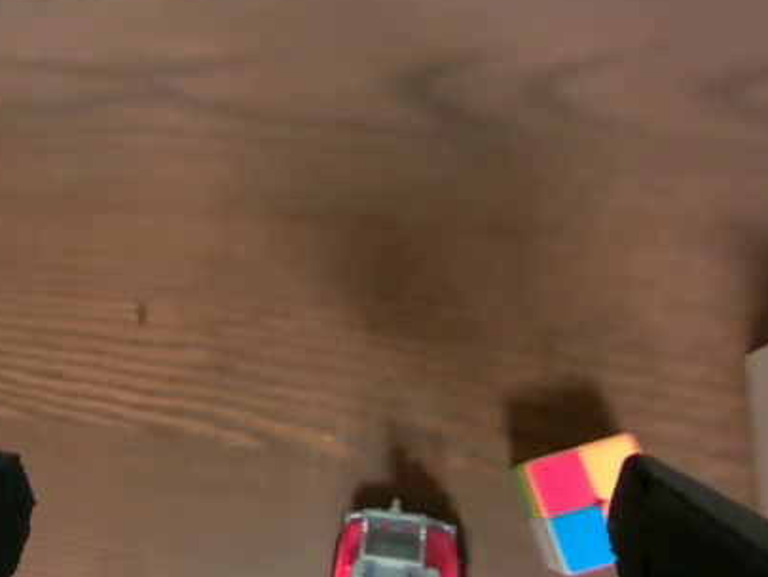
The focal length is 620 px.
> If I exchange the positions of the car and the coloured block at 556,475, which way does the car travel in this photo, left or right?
Right
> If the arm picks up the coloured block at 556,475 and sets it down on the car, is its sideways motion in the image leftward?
Yes
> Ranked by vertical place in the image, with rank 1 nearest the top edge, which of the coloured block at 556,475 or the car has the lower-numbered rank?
The coloured block
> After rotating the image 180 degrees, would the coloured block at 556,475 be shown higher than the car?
No
